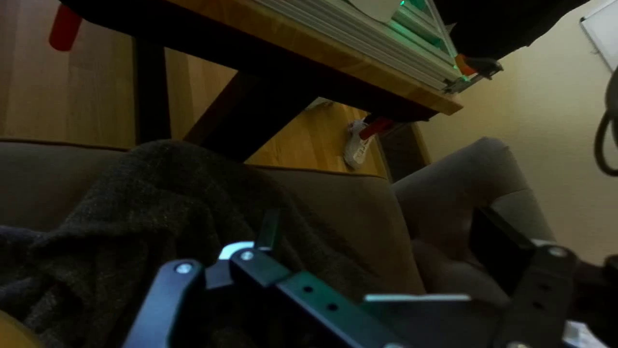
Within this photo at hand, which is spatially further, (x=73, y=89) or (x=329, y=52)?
(x=73, y=89)

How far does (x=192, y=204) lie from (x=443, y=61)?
428 mm

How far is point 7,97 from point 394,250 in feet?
3.197

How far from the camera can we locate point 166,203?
0.416 meters

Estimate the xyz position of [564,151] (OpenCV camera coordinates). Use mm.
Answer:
(1159, -116, 1625)

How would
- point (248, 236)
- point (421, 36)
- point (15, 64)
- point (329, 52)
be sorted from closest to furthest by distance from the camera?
point (329, 52) → point (248, 236) → point (421, 36) → point (15, 64)

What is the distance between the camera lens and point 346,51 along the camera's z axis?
1.375ft

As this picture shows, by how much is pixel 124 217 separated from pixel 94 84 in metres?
0.786

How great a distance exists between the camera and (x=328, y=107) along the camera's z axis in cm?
167.8

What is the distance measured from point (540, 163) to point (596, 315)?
1866 millimetres

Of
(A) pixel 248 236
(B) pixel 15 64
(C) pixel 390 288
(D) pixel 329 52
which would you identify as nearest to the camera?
(D) pixel 329 52

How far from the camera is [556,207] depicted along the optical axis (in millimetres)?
1623

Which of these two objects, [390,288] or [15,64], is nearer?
[390,288]

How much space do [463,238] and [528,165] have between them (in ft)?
3.977

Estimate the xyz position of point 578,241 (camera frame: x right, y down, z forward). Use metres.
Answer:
(1.165, 0.286, 1.547)

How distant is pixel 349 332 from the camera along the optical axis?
0.074 meters

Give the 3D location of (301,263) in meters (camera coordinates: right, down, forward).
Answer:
(-0.015, 0.124, 0.504)

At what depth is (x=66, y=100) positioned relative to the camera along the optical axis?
0.931 meters

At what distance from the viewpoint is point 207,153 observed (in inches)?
20.93

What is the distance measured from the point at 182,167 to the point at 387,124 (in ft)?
1.240

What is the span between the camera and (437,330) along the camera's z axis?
8.6cm

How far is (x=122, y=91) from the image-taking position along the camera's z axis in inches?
41.03

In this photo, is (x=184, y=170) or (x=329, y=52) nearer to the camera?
(x=329, y=52)
